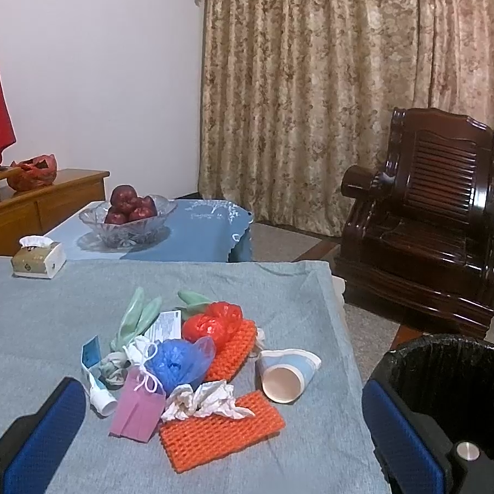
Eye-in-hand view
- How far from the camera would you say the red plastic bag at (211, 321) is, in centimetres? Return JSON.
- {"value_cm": 42.0}
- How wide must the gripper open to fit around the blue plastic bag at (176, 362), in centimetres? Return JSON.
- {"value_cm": 5.5}
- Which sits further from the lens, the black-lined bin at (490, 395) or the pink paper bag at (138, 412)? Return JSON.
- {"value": "black-lined bin"}
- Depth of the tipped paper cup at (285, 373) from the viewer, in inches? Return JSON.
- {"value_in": 15.4}
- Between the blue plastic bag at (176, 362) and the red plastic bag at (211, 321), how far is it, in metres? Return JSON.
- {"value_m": 0.077}
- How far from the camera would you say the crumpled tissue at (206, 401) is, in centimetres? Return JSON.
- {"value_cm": 37.0}
